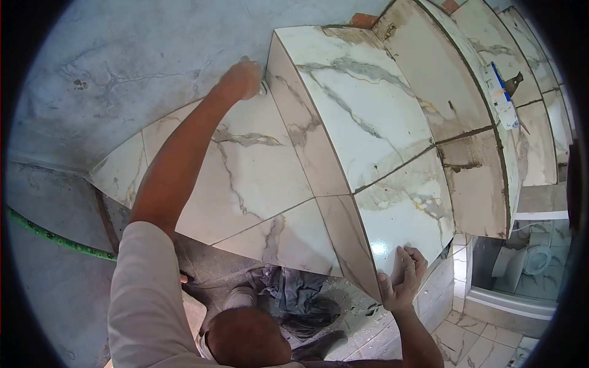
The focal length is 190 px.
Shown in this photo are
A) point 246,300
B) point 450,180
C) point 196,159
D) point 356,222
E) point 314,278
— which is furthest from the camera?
point 314,278

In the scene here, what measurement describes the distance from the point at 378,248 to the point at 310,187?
24.0cm

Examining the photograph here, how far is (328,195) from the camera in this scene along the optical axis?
39.8cm

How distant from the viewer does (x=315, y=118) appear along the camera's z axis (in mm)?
317

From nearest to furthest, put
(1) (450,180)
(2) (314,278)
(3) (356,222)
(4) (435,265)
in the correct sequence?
1. (3) (356,222)
2. (1) (450,180)
3. (2) (314,278)
4. (4) (435,265)

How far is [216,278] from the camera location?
53.0cm

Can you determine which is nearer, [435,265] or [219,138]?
[219,138]

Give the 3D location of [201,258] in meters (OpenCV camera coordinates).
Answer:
(-0.296, 0.228, 0.522)

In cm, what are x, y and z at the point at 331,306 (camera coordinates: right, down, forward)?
(12.6, 40.6, 54.4)

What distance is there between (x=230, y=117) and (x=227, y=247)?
334mm

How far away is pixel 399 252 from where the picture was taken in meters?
0.313

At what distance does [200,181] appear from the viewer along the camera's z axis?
0.428 m

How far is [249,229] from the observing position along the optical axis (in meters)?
0.449

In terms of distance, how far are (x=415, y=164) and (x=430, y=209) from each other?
115 millimetres

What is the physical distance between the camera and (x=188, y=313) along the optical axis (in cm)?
44.2

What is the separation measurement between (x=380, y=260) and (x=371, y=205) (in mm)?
109

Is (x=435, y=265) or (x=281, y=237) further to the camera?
(x=435, y=265)

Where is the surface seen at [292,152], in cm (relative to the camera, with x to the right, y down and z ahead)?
(-0.4, -9.2, 48.5)

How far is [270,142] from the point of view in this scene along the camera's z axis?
47.5 cm

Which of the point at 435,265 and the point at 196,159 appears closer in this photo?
the point at 196,159

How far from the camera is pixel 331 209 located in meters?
0.419

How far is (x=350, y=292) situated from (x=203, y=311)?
0.533 m

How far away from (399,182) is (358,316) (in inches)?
24.97
